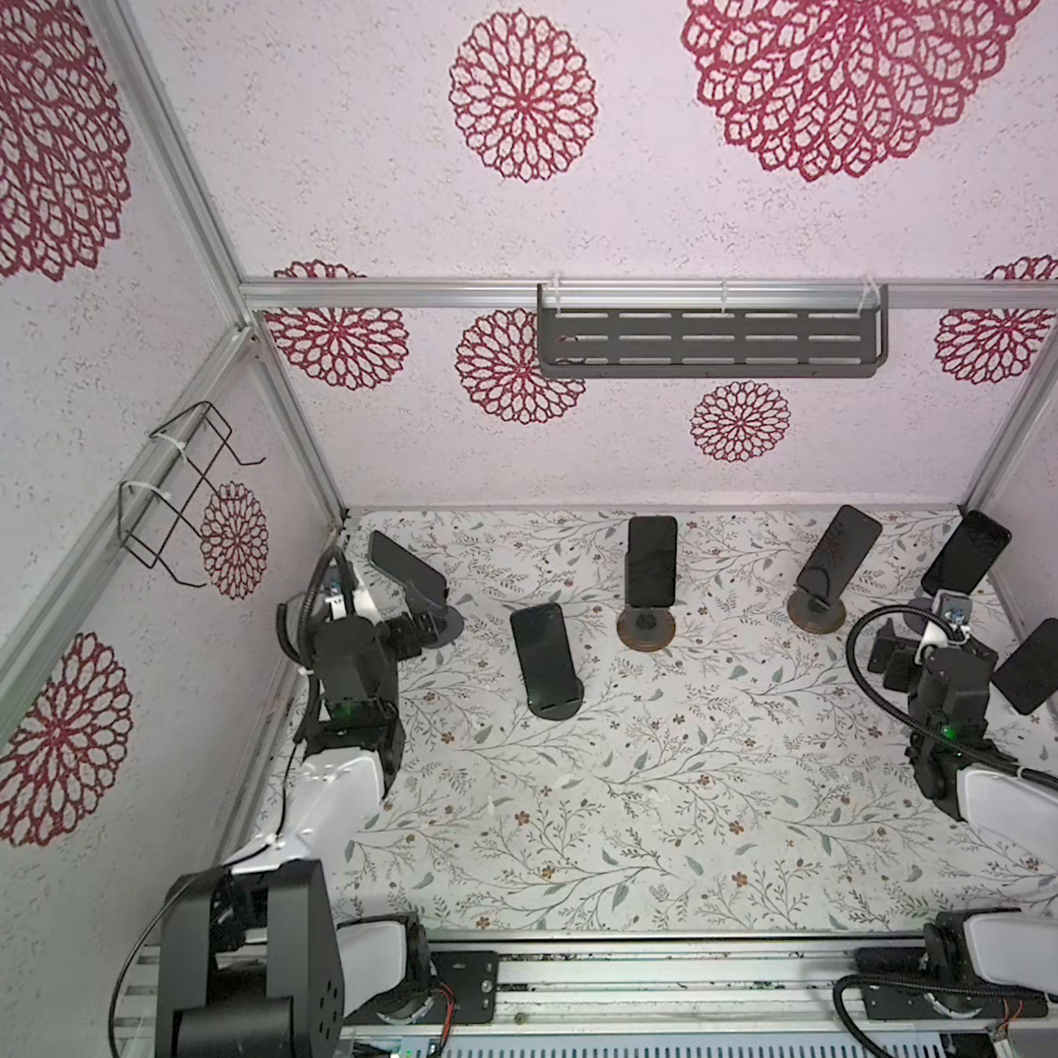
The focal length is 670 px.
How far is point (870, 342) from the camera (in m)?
0.952
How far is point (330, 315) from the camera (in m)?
0.987
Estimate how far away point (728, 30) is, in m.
0.734
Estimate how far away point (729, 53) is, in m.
0.753
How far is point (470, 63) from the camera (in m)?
0.755
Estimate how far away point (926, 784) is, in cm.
68.7
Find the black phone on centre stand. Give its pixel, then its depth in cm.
(650, 572), 99.8 cm
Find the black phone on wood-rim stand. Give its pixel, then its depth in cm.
(833, 564), 102.3 cm
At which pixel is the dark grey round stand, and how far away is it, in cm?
(558, 699), 93.3 cm
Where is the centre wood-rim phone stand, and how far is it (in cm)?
(642, 630), 106.3 cm
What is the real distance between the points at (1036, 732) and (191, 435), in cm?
119.7
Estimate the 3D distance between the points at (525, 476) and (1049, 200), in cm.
87.3
